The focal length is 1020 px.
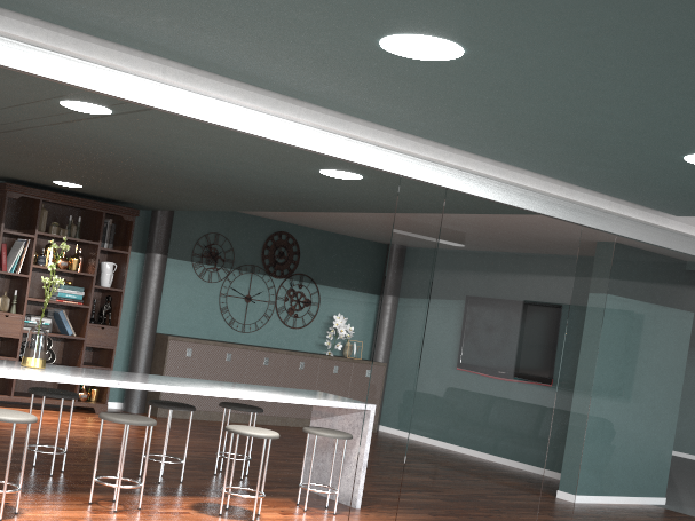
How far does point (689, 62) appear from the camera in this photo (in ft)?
9.33

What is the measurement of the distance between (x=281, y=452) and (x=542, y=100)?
232 inches

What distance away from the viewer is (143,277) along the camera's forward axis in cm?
1007

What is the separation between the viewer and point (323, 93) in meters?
3.80

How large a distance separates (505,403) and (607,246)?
3.46 ft

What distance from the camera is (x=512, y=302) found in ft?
16.4

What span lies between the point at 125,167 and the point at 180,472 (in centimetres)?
215

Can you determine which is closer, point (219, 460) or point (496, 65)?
point (496, 65)

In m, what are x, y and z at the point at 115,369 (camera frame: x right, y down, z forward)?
(-2.35, 1.10, 10.06)

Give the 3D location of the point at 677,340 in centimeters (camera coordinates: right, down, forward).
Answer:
(185, 46, 590)

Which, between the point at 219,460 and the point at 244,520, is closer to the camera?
the point at 244,520

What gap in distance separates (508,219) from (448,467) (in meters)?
1.22

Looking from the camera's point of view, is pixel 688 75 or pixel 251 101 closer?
pixel 688 75

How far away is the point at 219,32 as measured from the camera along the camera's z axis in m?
3.16

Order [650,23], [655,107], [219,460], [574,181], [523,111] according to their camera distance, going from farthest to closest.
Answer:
[219,460], [574,181], [523,111], [655,107], [650,23]

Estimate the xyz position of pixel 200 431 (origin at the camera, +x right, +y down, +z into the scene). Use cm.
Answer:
(-138, 160, 940)

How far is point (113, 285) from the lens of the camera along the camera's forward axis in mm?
9682

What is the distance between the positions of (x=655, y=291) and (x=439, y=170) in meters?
1.80

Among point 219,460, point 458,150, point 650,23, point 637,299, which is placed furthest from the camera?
point 219,460

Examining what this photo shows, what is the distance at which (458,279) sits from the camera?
187 inches

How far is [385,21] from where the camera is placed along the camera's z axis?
2825 mm

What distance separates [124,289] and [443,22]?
723 centimetres

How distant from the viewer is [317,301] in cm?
1169
